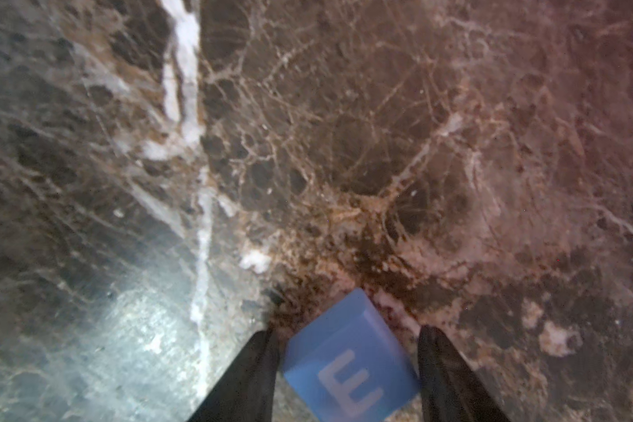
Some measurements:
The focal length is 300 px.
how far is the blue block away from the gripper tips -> 10 mm
